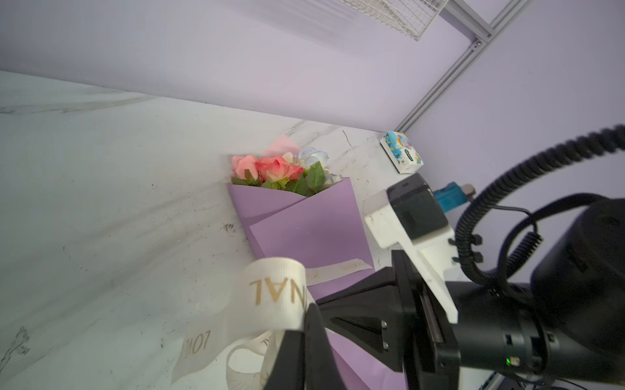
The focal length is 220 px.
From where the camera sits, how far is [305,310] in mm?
87

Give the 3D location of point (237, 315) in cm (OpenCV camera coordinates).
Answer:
(-2.9, 4.9, 9.3)

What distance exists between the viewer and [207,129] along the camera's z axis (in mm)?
485

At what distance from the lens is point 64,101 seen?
37.9 centimetres

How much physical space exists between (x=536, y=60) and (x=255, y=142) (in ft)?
2.575

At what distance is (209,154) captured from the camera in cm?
45.3

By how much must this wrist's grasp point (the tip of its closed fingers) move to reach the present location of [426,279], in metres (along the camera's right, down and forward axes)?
(0.080, 0.003, 0.053)

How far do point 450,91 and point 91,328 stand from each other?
103.6cm

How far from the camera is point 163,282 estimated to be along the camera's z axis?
1.006 ft

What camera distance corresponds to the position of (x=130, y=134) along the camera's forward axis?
40.1 cm

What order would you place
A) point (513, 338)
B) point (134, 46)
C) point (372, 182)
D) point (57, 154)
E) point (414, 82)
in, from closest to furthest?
point (513, 338), point (57, 154), point (134, 46), point (372, 182), point (414, 82)

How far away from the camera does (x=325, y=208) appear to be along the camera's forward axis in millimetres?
454

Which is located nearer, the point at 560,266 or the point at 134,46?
the point at 560,266

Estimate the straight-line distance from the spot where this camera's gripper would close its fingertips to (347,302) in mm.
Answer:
107

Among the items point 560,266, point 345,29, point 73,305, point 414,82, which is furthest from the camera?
point 414,82

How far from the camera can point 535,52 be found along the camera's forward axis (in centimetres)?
59.8

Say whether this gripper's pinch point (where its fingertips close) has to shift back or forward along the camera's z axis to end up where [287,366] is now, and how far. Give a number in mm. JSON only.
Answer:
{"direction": "back", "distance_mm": 31}

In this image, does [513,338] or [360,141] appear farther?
[360,141]

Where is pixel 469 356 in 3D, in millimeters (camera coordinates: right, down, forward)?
(112, 106, 152)

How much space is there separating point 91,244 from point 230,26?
427 mm

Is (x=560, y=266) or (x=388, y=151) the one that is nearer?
(x=560, y=266)

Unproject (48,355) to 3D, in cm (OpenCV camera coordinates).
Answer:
(-27.1, 16.1, 23.0)

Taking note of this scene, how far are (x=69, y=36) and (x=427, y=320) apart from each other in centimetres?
62.8

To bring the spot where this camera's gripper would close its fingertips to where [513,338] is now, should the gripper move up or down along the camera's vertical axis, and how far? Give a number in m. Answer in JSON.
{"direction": "down", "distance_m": 0.039}

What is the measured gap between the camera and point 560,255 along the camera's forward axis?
0.396 feet

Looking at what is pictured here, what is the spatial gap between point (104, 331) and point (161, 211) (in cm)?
15.7

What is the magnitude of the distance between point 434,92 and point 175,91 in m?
0.829
